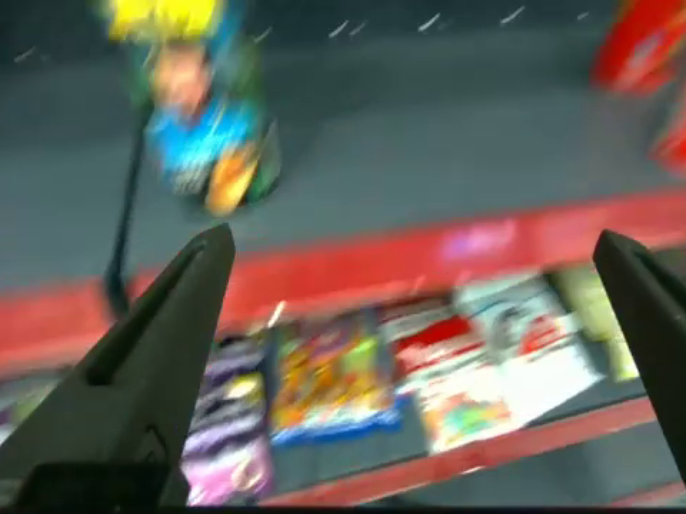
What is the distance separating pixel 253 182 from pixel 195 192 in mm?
33

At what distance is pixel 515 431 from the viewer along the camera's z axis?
24.09 inches

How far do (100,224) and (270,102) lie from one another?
0.578 feet

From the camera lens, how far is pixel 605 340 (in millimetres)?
686

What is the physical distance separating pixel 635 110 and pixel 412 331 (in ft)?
1.325

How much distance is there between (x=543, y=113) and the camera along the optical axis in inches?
15.17

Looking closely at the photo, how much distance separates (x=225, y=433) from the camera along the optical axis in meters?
0.596

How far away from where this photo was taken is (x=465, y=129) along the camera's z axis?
370mm

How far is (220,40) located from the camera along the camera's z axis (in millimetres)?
222

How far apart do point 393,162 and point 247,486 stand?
42.9cm

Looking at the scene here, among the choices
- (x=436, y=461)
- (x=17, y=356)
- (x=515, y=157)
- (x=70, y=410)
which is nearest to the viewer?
(x=70, y=410)

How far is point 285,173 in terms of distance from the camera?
331 millimetres

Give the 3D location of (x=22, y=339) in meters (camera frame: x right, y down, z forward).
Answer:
(-0.173, 0.045, 0.266)

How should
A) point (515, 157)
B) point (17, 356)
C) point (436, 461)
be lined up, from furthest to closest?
point (436, 461), point (515, 157), point (17, 356)

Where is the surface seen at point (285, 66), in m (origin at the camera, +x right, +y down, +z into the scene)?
(-0.054, -0.180, 0.450)

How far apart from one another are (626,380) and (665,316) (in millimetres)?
682

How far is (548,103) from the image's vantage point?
0.397m

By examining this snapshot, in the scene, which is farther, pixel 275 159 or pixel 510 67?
pixel 510 67

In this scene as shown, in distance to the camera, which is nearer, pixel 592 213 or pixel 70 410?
pixel 70 410

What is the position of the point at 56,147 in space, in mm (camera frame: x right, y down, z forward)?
(-211, -81, 364)

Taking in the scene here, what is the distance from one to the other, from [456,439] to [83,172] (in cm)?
51.1

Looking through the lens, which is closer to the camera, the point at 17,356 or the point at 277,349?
the point at 17,356

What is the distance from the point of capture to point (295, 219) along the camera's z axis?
0.971 feet
